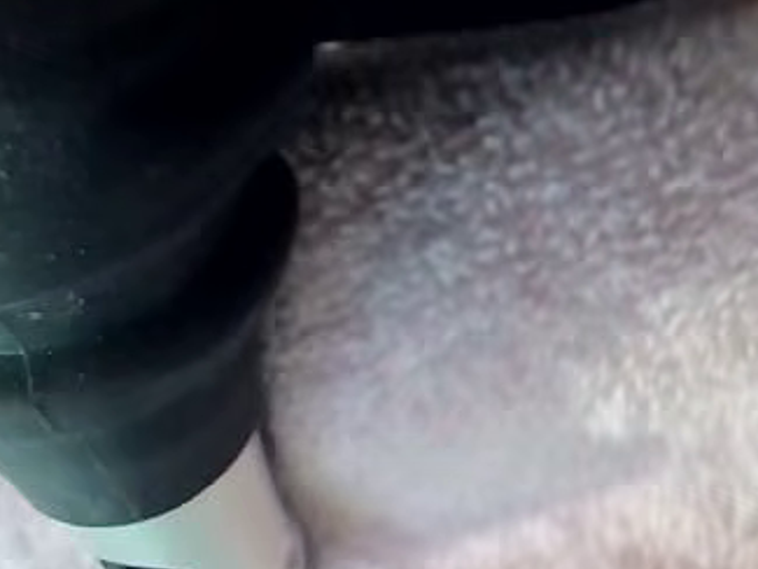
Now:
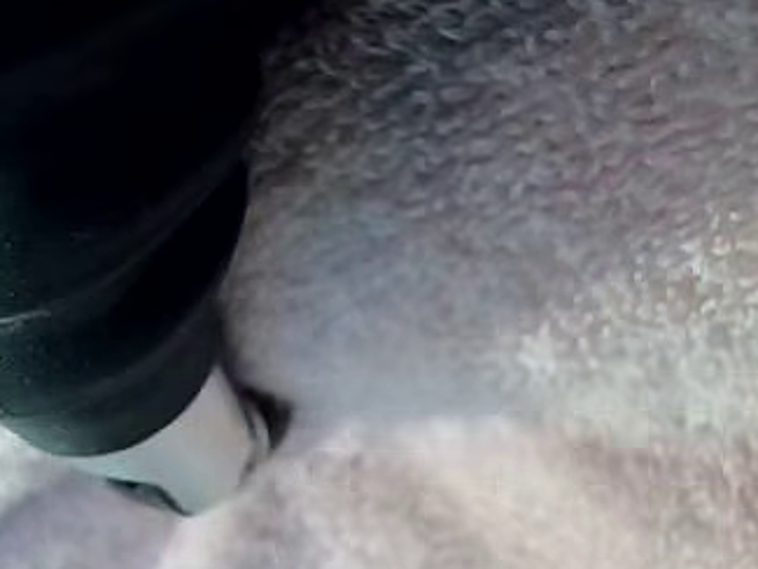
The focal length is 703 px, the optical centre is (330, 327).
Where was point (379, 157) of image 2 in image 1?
moved
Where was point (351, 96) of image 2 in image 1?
moved
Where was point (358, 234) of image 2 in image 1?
moved
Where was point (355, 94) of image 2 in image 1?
moved
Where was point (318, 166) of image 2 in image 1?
moved
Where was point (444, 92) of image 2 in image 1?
moved
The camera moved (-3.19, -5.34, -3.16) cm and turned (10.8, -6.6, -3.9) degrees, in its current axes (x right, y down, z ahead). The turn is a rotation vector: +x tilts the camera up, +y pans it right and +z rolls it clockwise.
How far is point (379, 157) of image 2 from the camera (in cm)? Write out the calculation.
Match in image 1: it moved, so can't triangulate
Depth by eye ≈ 6.5 cm
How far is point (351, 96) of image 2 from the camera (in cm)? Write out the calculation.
Match in image 1: it moved, so can't triangulate
Depth by eye ≈ 6.4 cm
